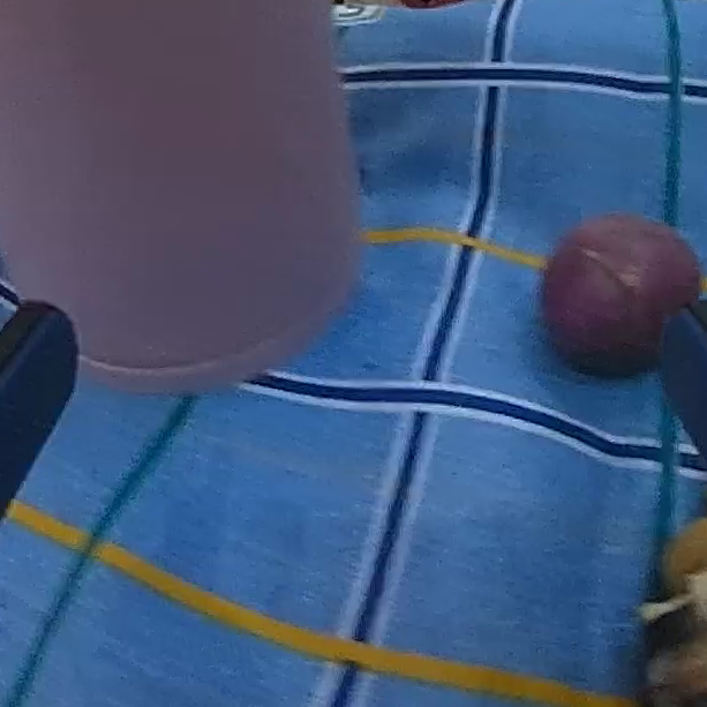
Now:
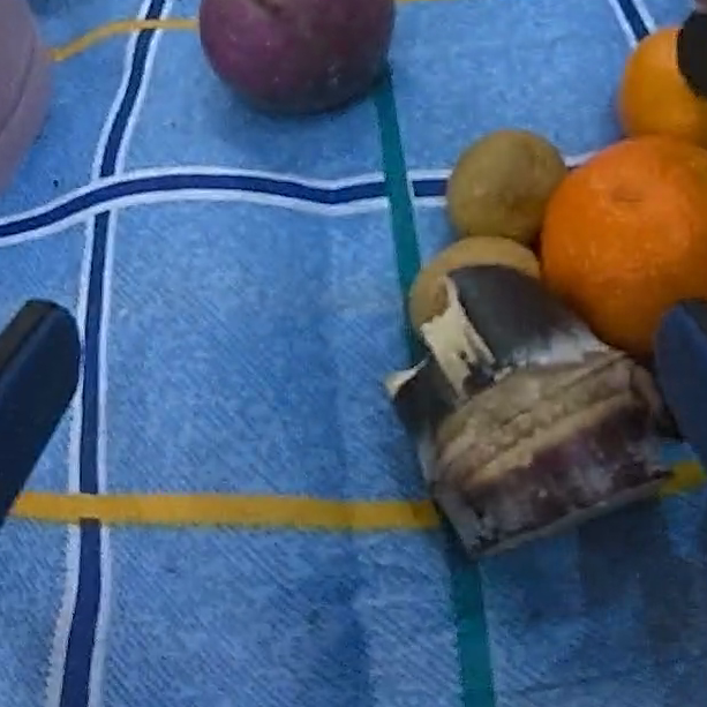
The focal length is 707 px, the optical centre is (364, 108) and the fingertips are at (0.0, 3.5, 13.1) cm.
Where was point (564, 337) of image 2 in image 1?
out of view
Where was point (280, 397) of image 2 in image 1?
[553, 604]
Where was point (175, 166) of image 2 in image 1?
[495, 391]
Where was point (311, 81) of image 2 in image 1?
[623, 351]
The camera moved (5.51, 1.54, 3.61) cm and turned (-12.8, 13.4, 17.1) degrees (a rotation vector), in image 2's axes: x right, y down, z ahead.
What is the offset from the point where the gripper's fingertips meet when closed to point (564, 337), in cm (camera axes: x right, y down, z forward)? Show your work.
Match in image 1: out of view, so can't triangulate
Depth by eye ~ 10.6 cm
Right of the camera ~ 3.2 cm
Down from the camera ~ 3.7 cm
From the fingertips = (right, down, depth) - fingertips = (3.2, 3.7, 10.6) - (0.0, 3.5, 13.1) = (3.2, 0.2, -2.5) cm
Is that point where the fingertips would close? maybe
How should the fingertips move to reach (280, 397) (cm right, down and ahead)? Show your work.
Match in image 1: (553, 604)
Lens distortion: too large to triangulate
Depth by eye ~ 13.4 cm
Right of the camera ~ -1.7 cm
Down from the camera ~ 5.8 cm
From the fingertips = (right, down, depth) - fingertips = (-1.7, 5.8, 13.4) - (0.0, 3.5, 13.1) = (-1.7, 2.3, 0.3) cm
Is that point where the fingertips would close? no
